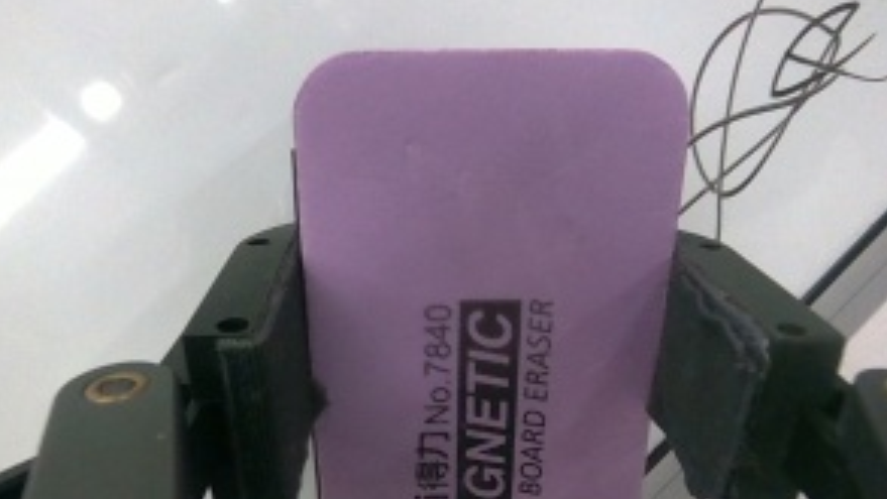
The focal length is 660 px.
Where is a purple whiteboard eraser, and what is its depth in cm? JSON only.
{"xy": [491, 161], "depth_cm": 8.4}
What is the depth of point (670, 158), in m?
0.086
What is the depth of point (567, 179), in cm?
8.5
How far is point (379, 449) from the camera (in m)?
0.095
